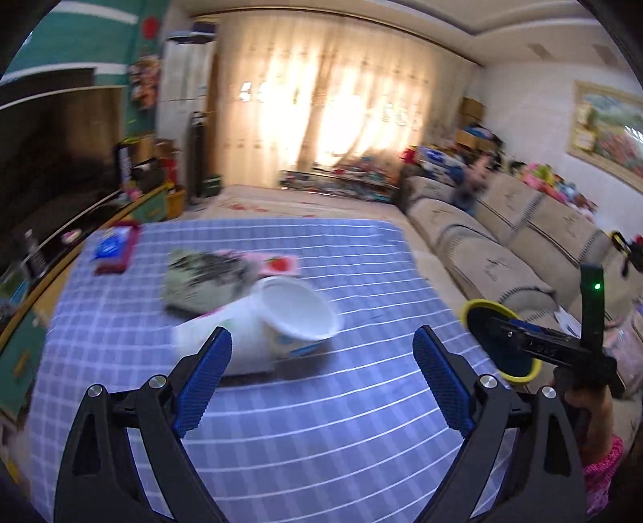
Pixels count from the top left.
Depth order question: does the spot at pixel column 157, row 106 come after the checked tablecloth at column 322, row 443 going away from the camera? yes
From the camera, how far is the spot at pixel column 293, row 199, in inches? ~89.4 inches
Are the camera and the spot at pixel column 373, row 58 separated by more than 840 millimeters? yes
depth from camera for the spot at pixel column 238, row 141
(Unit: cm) ~244.4 centimeters
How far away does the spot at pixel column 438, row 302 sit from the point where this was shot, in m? ~0.370 meters
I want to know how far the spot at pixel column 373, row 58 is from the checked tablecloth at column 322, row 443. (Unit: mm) ~3087 millimeters
